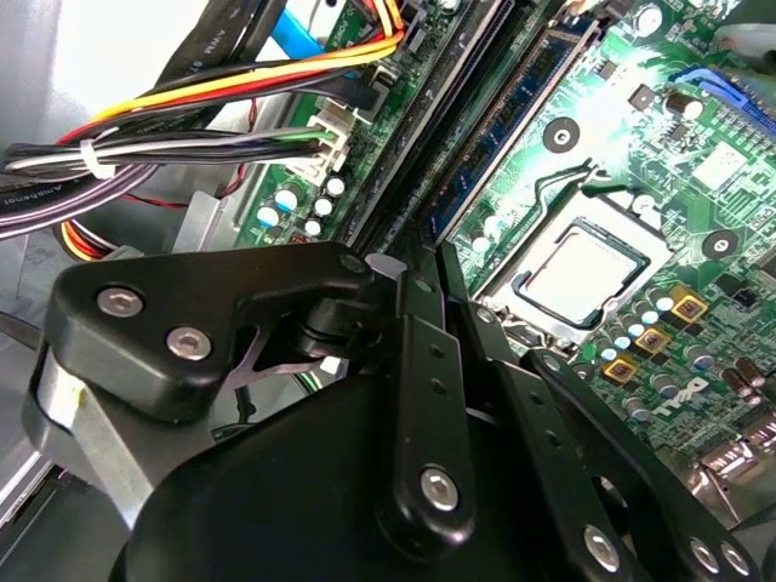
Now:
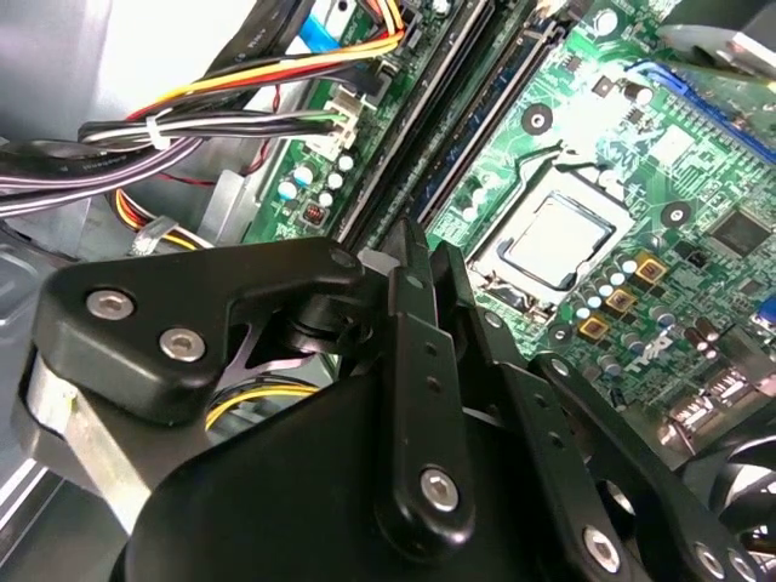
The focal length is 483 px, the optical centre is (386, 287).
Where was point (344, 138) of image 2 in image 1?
[333, 159]
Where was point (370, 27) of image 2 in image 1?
[363, 26]
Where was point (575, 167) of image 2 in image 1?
[604, 191]
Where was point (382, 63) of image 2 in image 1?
[378, 70]
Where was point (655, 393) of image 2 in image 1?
[686, 438]
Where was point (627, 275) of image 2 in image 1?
[661, 313]
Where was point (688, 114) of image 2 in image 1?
[741, 130]
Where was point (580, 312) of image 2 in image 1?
[605, 353]
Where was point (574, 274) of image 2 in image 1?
[599, 311]
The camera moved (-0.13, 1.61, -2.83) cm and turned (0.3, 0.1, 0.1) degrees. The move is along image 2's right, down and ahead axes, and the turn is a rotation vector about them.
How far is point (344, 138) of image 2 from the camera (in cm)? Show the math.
Same point in image 1: (333, 159)
Lens distortion: small
Without the rotation = (333, 159) rotated by (-0.3, -0.1, -0.1) degrees = (332, 162)
Shift in y = 162 - 138 = 24 px
Pixels from centre = 162 - 287 = -125 px
Depth = (focal length · move down - pixels from centre · move ahead) / shift = (483 · 1.61 - (-125) · (-2.83)) / 24 = (777.63 - 353.75) / 24 = 423.88 / 24 = 17.7 cm
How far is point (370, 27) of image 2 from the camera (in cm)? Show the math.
Same point in image 1: (363, 26)
Lens distortion: small
Without the rotation = (363, 26) rotated by (-0.3, -0.1, -0.1) degrees = (362, 29)
Shift in x = 362 - 370 = -8 px, too small to triangulate
Depth ≈ 16.9 cm
